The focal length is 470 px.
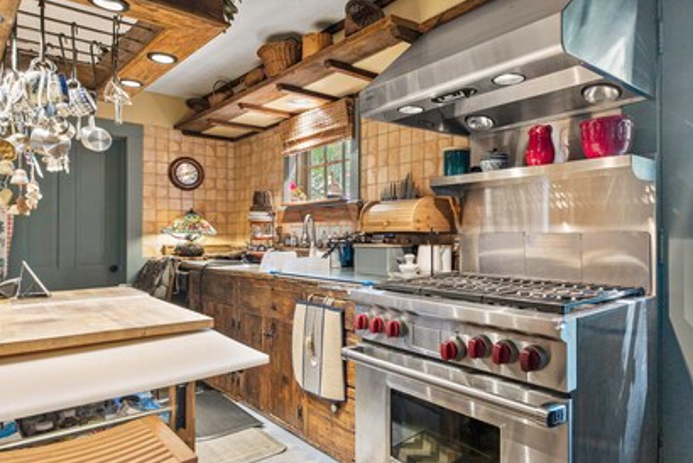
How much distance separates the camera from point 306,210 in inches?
161

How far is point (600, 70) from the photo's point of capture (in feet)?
4.96

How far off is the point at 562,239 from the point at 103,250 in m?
4.16

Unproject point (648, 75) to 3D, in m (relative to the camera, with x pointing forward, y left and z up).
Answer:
(1.73, -1.19, 0.62)

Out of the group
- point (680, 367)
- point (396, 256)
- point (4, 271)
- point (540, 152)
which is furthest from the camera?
point (4, 271)

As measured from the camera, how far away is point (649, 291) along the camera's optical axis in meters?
1.73

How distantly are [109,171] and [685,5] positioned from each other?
4631mm

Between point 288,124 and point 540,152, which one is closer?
point 540,152

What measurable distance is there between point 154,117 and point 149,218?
3.17ft

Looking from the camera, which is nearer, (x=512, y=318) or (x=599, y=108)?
(x=512, y=318)

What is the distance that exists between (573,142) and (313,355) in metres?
1.70

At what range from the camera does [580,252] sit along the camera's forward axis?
1957 mm

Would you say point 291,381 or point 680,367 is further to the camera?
point 291,381

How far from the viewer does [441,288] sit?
1.84 m

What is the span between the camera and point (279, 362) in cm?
299

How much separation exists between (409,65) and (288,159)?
2377mm

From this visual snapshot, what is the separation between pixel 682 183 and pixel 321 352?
1835mm

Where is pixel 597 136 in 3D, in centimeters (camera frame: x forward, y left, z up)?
(178, -101, 38)

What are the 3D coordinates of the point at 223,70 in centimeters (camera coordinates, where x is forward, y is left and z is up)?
(405, 97, 132)

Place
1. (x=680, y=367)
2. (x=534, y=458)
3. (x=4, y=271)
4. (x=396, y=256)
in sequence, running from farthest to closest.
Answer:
1. (x=4, y=271)
2. (x=396, y=256)
3. (x=680, y=367)
4. (x=534, y=458)

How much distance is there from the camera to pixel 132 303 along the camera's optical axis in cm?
231

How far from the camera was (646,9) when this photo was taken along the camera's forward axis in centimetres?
175

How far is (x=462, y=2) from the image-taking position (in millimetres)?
2220
